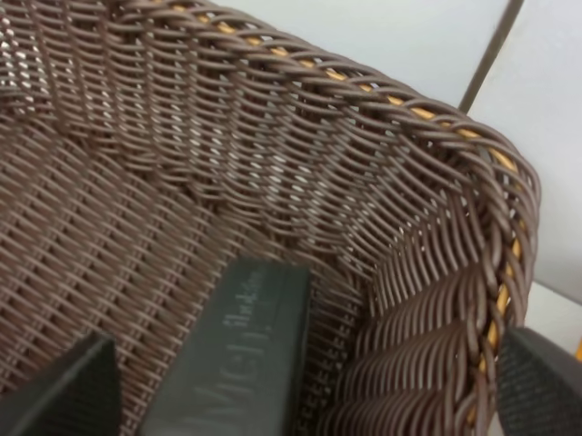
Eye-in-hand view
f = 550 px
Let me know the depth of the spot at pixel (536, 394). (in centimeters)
approximately 9.3 centimeters
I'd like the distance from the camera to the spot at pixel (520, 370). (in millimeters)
approximately 99 millimeters
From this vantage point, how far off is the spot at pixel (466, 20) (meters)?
approximately 0.266 meters
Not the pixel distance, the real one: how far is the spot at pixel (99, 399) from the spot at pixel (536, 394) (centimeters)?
approximately 7.2 centimeters
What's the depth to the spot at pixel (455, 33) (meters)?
approximately 0.274 meters
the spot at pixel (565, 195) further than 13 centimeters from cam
yes
